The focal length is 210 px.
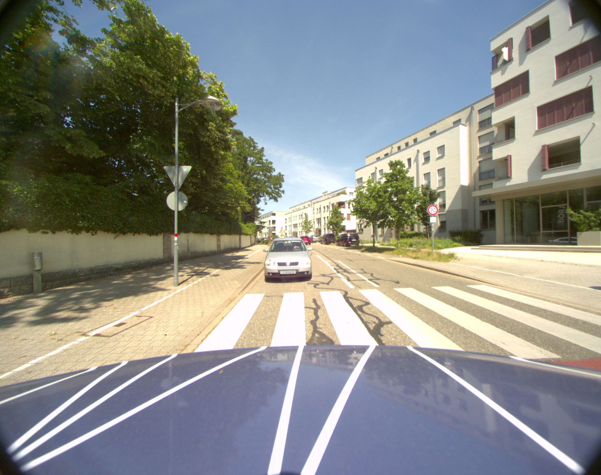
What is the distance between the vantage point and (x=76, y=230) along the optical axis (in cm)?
646

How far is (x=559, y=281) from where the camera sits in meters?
6.30

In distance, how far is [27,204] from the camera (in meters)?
5.46

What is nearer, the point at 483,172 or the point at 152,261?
the point at 152,261

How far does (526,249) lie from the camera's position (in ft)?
42.3

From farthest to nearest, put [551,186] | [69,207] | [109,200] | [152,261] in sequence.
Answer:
1. [551,186]
2. [152,261]
3. [109,200]
4. [69,207]

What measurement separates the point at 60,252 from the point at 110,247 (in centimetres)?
148

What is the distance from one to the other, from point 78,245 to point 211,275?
13.5ft

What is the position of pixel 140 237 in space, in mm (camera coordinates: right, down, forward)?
(-6937, -94, 9057)

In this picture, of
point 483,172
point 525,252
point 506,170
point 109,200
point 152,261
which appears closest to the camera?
point 109,200

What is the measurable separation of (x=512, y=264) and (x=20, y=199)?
57.1 ft

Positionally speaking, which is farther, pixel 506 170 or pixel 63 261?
pixel 506 170

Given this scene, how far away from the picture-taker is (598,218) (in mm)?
11669

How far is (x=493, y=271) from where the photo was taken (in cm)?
801

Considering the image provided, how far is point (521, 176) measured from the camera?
50.3 ft

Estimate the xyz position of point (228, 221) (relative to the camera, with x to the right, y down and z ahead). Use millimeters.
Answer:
(-6459, -1656, 18703)

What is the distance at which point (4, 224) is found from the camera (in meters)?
5.08

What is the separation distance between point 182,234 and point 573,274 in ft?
54.0

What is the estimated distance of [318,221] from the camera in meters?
60.6

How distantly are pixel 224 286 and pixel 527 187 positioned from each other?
19492mm

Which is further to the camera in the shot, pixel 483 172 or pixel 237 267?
pixel 483 172

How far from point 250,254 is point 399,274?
12.2 m

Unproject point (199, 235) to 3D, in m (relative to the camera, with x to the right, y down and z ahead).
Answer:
(-6.59, -0.26, 13.62)
